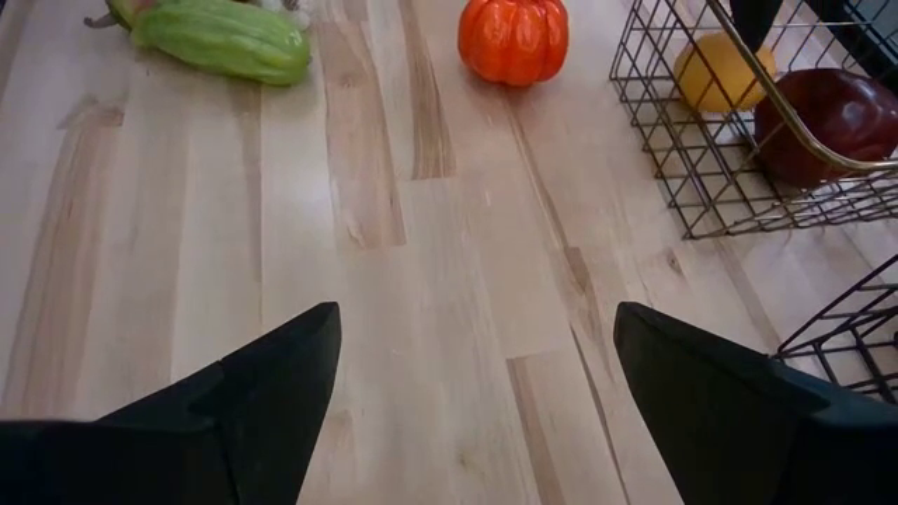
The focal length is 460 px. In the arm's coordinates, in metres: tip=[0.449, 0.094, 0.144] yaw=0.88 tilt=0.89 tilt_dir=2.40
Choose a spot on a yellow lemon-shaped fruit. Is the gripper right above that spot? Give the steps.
Yellow lemon-shaped fruit: at (731, 69)
Going straight down, the gripper lands at: (449, 430)
Offset right in the image ≈ 0.178 m
Offset up in the image ≈ 0.210 m
Image right, in the arm's axes = (cos(yaw), sin(yaw)) = (cos(0.88), sin(0.88)) = (0.637, 0.771)
Image up, in the arm's axes = (-sin(yaw), cos(yaw)) = (-0.771, 0.637)
Move = offset right × image right + offset up × image up = 0.178 × (0.637, 0.771) + 0.210 × (-0.771, 0.637) = (-0.049, 0.271) m
Goal = tip + move = (0.449, 0.094) + (-0.049, 0.271) = (0.400, 0.365) m
Distance to move = √((-0.049)² + 0.271²) = 0.275 m
Lined up (within 0.02 m)? 0.275 ≥ 0.02, so no
